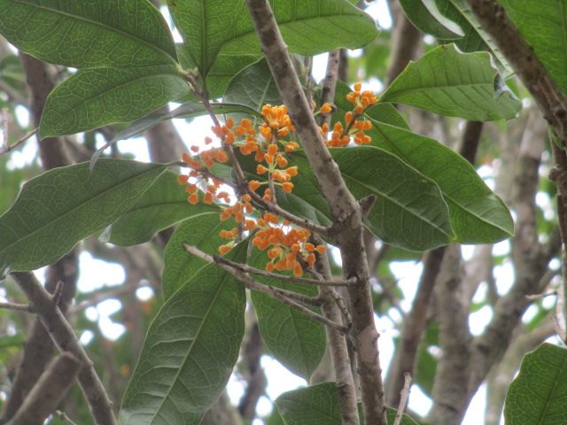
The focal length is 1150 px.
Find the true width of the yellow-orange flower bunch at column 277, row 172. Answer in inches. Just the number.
3.0
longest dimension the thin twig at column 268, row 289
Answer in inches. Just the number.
3.2
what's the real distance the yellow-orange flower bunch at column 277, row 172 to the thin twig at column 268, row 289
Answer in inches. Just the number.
2.4
